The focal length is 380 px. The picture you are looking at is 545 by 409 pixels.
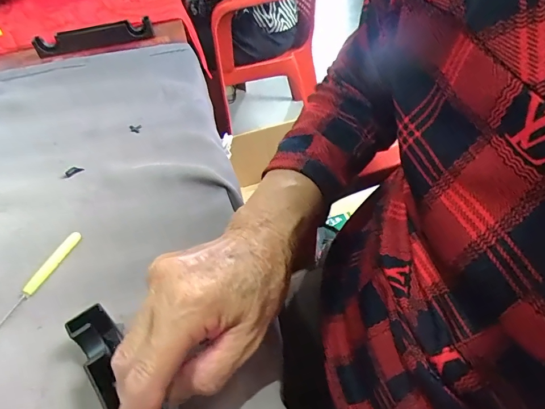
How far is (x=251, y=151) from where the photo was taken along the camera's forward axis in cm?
109.3

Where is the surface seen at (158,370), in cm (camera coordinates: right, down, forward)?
(-5.6, 8.1, 18.5)

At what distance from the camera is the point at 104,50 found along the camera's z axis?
641mm

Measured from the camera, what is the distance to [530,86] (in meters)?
0.150

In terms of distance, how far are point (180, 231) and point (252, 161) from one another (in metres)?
0.795

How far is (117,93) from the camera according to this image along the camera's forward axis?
1.711ft

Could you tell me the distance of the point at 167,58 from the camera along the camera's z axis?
60.0 cm

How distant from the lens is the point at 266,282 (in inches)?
8.76

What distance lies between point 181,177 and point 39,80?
384 mm

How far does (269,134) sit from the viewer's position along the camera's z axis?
107.4cm

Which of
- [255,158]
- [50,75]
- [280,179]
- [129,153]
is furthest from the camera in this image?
[255,158]

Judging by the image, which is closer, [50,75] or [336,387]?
[336,387]

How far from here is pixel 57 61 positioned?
0.627 meters

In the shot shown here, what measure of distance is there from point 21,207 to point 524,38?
428 millimetres

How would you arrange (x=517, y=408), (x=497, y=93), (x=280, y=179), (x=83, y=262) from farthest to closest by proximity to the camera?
1. (x=83, y=262)
2. (x=280, y=179)
3. (x=517, y=408)
4. (x=497, y=93)

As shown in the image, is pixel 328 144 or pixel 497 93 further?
pixel 328 144

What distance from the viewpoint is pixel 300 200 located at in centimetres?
26.7

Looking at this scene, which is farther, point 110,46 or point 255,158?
point 255,158

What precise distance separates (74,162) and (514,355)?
436 millimetres

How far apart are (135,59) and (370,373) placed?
1.847 feet

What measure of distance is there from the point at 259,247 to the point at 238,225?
0.033 meters

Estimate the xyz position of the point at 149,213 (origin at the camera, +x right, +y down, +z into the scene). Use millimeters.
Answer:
(-116, 8, 355)

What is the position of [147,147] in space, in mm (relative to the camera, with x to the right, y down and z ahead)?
(-141, -64, 424)
